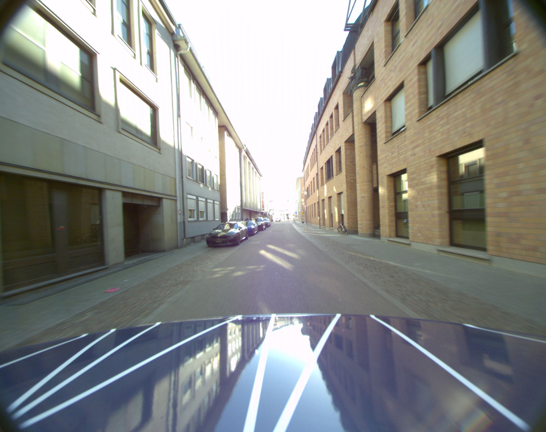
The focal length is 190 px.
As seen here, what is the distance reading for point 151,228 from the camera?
30.6 ft

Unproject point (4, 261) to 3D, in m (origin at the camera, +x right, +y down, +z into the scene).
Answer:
(-6.08, 0.96, 4.33)

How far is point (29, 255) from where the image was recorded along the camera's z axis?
15.7ft

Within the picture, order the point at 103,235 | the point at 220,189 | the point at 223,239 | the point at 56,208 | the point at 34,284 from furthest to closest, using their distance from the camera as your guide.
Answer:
1. the point at 220,189
2. the point at 223,239
3. the point at 103,235
4. the point at 56,208
5. the point at 34,284

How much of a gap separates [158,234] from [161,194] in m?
1.90

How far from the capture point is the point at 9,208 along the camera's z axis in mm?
4447

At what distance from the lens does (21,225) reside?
15.1 feet

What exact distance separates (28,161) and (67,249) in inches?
97.7

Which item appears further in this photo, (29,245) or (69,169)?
(69,169)

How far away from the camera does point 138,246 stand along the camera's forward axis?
30.5 ft

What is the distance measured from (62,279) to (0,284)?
1.12m

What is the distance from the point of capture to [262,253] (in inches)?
348

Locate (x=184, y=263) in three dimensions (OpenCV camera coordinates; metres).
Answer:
(-3.70, 1.85, 7.89)

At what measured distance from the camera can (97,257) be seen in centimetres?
615

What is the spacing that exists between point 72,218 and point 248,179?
2642 cm

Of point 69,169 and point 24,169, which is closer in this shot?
point 24,169

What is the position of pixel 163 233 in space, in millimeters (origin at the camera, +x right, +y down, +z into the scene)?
(-5394, 761, 9330)

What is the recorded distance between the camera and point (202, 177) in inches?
563

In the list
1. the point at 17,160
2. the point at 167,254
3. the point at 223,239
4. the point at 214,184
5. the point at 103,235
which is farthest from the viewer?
the point at 214,184

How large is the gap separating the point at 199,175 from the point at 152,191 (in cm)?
622

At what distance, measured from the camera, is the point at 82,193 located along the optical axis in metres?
5.75

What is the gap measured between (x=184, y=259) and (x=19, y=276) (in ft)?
15.1
